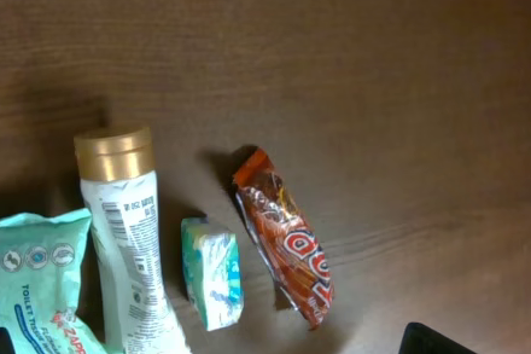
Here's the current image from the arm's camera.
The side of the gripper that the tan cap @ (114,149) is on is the left.
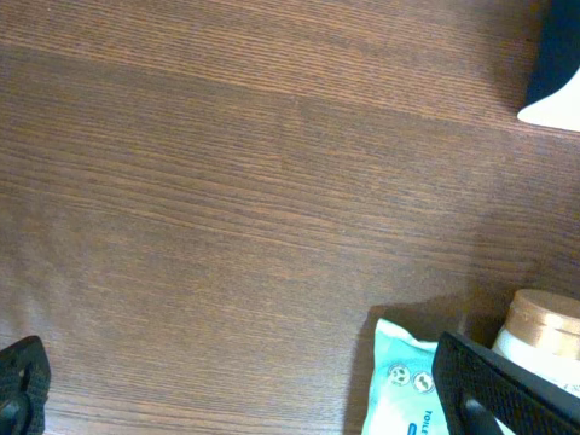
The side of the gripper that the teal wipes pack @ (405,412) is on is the right.
